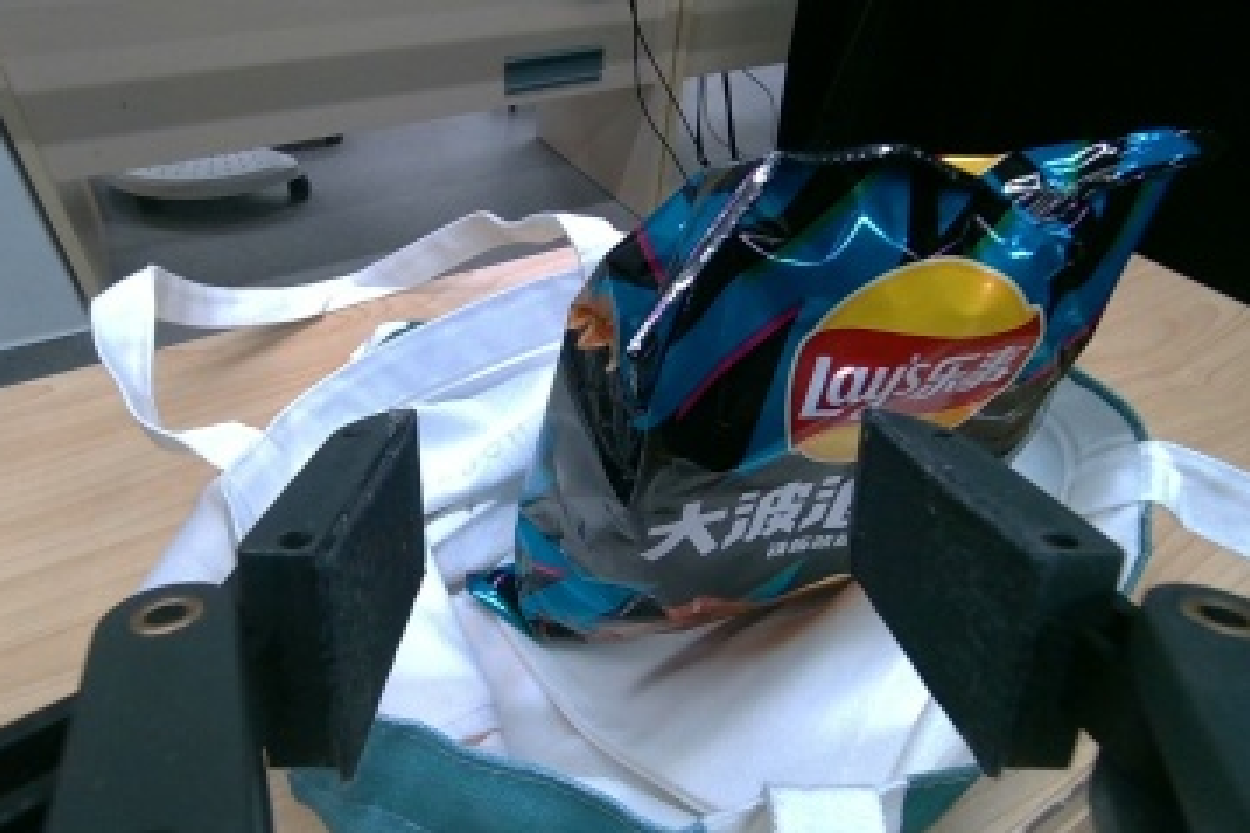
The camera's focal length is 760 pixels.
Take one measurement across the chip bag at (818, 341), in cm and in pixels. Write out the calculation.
Physical span ~ 22.7 cm
Opposite edges: (485, 597), (1077, 143)
Apparent span = sqrt((1077 - 485)**2 + (597 - 143)**2) = 746 px
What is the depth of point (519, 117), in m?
2.270
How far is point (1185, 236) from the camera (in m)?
1.165
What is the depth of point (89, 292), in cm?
129.9
